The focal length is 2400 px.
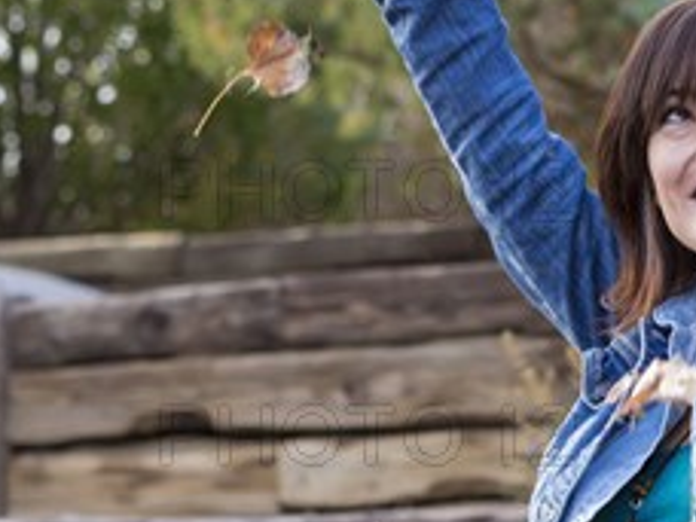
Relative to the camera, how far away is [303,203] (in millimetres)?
11884

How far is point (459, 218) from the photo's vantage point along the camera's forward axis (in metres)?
7.57

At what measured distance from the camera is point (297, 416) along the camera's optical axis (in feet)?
21.3

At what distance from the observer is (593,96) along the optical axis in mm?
6354

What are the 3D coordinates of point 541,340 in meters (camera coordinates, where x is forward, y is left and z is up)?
(5.54, -0.45, -0.18)

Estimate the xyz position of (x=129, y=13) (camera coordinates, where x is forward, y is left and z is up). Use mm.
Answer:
(11347, 1025, 1162)

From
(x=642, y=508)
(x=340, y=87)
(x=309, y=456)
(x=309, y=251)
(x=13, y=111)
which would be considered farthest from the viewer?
(x=13, y=111)

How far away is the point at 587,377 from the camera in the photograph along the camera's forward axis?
245 cm

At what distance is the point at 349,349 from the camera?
21.4 feet

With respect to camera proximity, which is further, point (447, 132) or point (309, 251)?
point (309, 251)

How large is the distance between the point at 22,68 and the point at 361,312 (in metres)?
5.22

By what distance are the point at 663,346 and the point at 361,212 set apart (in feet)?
30.5

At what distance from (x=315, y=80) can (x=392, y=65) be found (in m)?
0.99

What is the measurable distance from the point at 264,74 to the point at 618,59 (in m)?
5.18

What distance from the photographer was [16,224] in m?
11.4

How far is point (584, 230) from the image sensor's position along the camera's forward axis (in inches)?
101

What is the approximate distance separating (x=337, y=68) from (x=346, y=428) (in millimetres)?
3096

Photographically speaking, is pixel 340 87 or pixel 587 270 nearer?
pixel 587 270

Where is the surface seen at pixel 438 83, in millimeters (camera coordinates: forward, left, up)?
(2509, -94, 185)

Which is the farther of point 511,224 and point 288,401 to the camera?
point 288,401

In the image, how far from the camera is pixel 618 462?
2267mm

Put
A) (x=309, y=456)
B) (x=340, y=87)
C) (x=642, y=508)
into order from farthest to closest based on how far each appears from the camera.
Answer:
1. (x=340, y=87)
2. (x=309, y=456)
3. (x=642, y=508)

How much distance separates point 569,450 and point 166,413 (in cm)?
449
